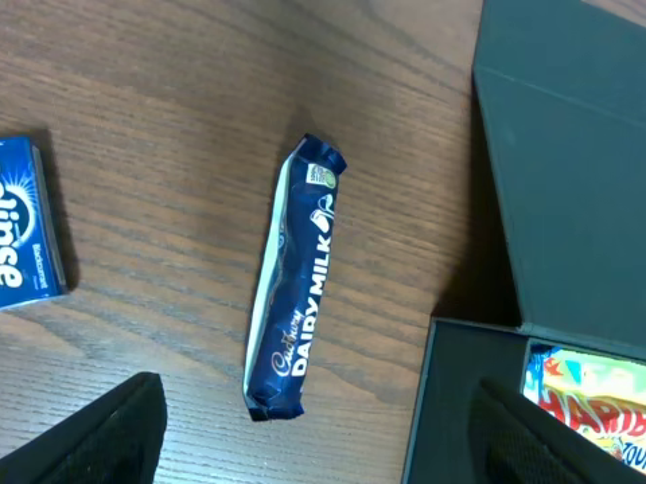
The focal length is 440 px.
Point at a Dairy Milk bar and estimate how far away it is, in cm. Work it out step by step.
Pixel: (299, 274)
Endpoints: (266, 419), (316, 137)
Apparent size = sqrt((316 - 266)**2 + (419 - 137)**2) = 286 px
Real size ~ 14.9 cm
Depth = focal length * real size / apparent size = 440 * 14.9 / 286 = 22.9 cm
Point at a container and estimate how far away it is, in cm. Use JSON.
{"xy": [606, 175], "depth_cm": 26.7}
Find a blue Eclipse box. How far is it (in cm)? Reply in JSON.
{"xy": [0, 222], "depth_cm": 19.5}
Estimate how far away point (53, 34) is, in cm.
22.7
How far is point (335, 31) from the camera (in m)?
0.265
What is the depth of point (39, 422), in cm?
21.3
